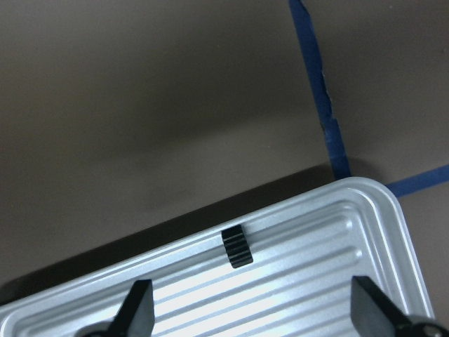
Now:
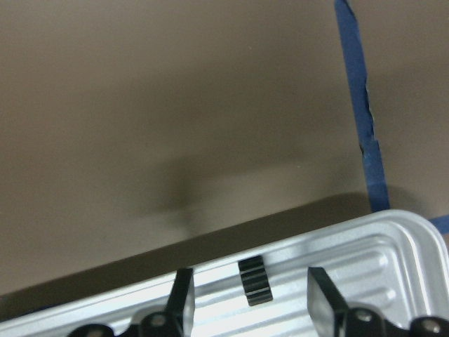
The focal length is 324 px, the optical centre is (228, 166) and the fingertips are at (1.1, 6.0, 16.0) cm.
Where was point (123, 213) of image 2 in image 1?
[120, 198]
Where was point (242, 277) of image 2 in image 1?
[225, 243]
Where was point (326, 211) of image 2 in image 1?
[296, 184]
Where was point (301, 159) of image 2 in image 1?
[270, 139]
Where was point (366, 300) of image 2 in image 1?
[337, 259]
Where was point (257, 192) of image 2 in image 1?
[234, 171]
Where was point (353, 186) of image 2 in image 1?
[318, 160]
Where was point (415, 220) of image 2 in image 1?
[372, 186]
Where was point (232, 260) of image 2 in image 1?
[216, 230]
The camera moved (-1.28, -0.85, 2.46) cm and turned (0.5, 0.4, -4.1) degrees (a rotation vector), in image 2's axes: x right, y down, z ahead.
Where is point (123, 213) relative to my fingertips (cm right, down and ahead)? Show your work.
Same point in image 1: (120, 198)
Lens distortion: small
Corrected for the turn = (120, 198) rotated by (-0.5, -0.4, 4.1) degrees = (115, 193)
Parallax in y = 193 − 213 = -20 px
Pixels from centre = 193 − 166 = 27 px
Depth = (focal length × move down − pixels from centre × move ahead) / parallax = (324 × (-0.85) − 27 × 2.46) / (-20) = (-275.4 − 66.42) / (-20) = -341.82 / (-20) = 17.1 cm
Right of the camera = (x − centre x) × depth / focal length = (123 − 228) × 17.1 / 324 = -5.5 cm
Down from the camera = (y − centre y) × depth / focal length = (213 − 166) × 17.1 / 324 = 2.5 cm
Offset = (right, down, depth) − fingertips = (-5.5, 2.5, 17.1) − (1.1, 6.0, 16.0) = (-6.6, -3.5, 1.1) cm
Would the fingertips close on that exact spot? no
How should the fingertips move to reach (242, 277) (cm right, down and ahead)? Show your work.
Same point in image 1: (225, 243)
Lens distortion: small
Corrected for the turn = (225, 243) rotated by (-0.5, -0.4, 4.1) degrees = (217, 246)
Parallax in y = 246 − 277 = -31 px
Pixels from centre = 246 − 166 = 80 px
Depth = (focal length × move down − pixels from centre × move ahead) / parallax = (324 × (-0.85) − 80 × 2.46) / (-31) = (-275.4 − 196.8) / (-31) = -472.2 / (-31) = 15.2 cm
Right of the camera = (x − centre x) × depth / focal length = (242 − 228) × 15.2 / 324 = 0.7 cm
Down from the camera = (y − centre y) × depth / focal length = (277 − 166) × 15.2 / 324 = 5.2 cm
Offset = (right, down, depth) − fingertips = (0.7, 5.2, 15.2) − (1.1, 6.0, 16.0) = (-0.4, -0.8, -0.8) cm
Would the fingertips close on that exact spot? yes
